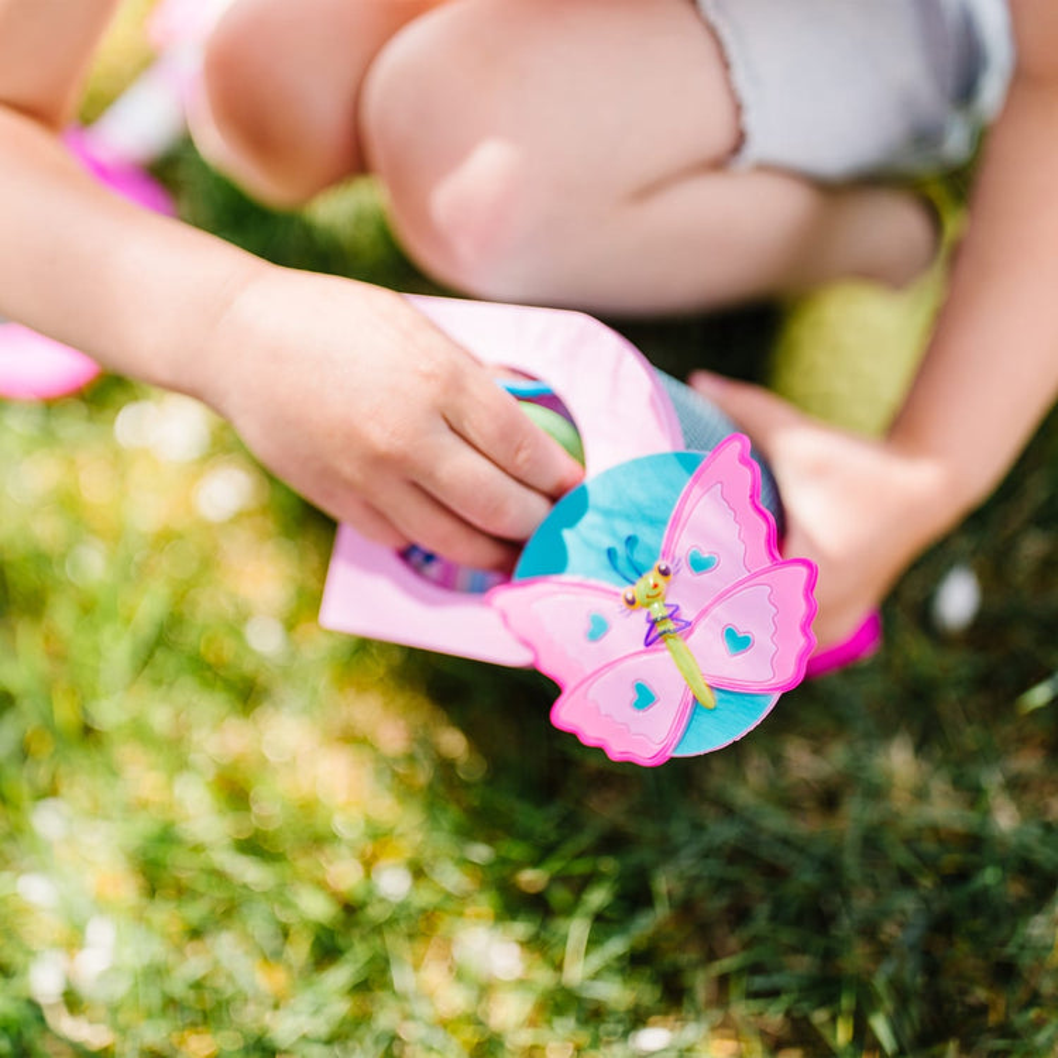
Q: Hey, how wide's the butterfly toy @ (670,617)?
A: 7.5 cm
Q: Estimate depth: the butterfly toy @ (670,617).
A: 44.0 cm
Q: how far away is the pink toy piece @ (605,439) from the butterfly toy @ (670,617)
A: 6.6 cm
